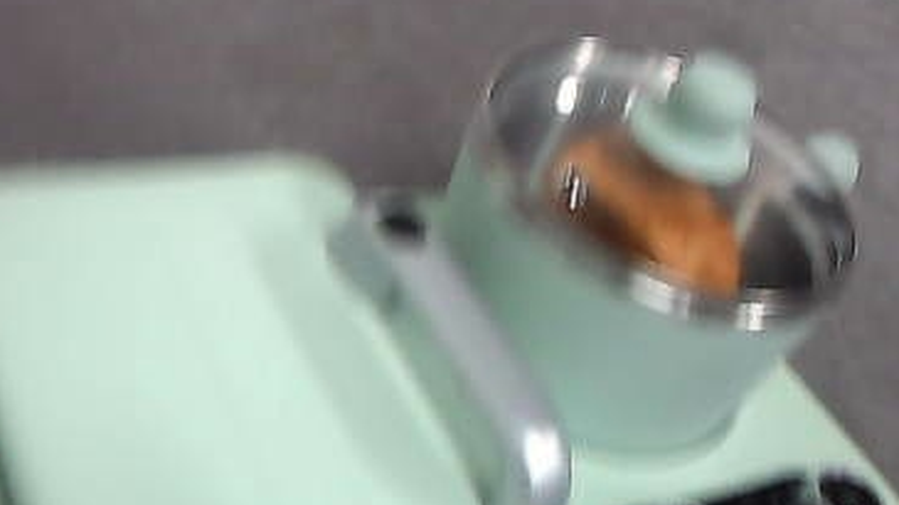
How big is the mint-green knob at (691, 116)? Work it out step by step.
Real size ~ 4.5 cm
Endpoints: (685, 175), (699, 55)
Apparent size = sqrt((699 - 685)**2 + (175 - 55)**2) = 121 px
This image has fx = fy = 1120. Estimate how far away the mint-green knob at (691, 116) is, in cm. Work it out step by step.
Distance = focal length * real size / apparent size = 1120 * 4.5 / 121 = 41.7 cm
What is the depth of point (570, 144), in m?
0.456
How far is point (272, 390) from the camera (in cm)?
37.8
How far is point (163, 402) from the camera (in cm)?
36.2
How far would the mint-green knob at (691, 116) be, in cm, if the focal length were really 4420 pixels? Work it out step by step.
Distance = focal length * real size / apparent size = 4420 * 4.5 / 121 = 164.4 cm
